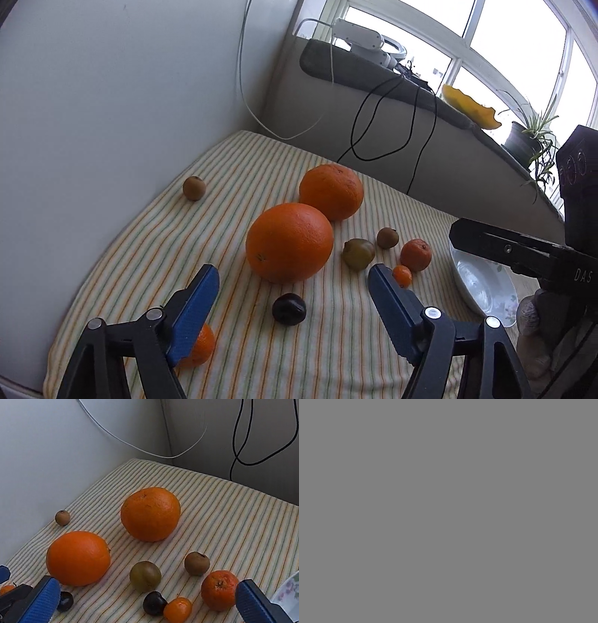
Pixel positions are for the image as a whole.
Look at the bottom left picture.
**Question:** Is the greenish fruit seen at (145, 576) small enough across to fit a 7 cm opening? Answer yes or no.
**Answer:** Yes.

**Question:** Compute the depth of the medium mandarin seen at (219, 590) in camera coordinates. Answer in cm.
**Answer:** 17.3 cm.

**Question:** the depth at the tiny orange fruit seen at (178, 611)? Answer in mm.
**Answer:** 180 mm.

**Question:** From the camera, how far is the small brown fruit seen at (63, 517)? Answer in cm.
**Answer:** 32.5 cm.

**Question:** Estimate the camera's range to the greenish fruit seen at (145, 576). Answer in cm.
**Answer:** 21.2 cm.

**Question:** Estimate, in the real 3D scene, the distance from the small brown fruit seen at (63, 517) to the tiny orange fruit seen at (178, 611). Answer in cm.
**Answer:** 23.3 cm.

